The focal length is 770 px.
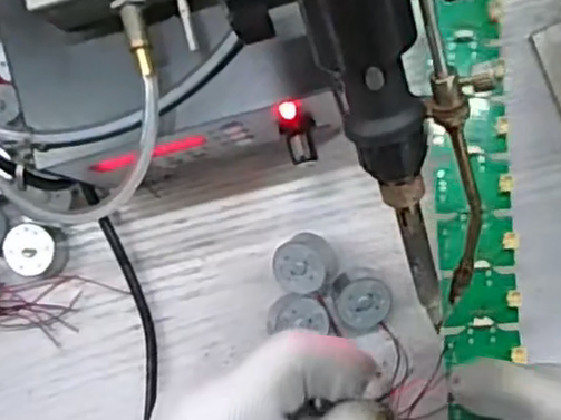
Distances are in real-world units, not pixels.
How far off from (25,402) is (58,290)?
5.4cm

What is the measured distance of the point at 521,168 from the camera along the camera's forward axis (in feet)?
1.082

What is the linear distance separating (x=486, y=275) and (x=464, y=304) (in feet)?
0.048

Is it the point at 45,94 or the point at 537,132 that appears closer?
the point at 45,94

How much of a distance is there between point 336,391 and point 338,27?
127mm

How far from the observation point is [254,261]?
340mm

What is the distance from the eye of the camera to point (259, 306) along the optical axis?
1.103 feet

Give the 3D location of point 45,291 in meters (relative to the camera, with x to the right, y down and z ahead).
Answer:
(-0.104, 0.037, 0.353)

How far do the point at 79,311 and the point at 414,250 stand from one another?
17.6cm

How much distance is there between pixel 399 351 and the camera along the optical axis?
0.329 meters

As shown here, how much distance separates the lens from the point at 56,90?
297mm

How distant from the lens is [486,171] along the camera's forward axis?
29.5 centimetres

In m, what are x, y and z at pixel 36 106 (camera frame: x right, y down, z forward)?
(-0.086, -0.036, 0.293)

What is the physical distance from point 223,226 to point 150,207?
3.3 cm

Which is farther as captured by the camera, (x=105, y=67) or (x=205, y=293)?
(x=205, y=293)

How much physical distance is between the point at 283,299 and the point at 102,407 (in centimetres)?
9.9

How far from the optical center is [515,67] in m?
0.335

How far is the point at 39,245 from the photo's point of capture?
1.132 ft

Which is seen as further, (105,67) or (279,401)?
(105,67)

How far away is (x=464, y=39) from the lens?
299 millimetres

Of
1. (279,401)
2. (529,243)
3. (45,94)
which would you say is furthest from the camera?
(529,243)

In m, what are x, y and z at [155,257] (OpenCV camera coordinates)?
(-0.055, 0.022, 0.349)

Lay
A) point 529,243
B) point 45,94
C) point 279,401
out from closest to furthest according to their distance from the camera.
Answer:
point 279,401
point 45,94
point 529,243
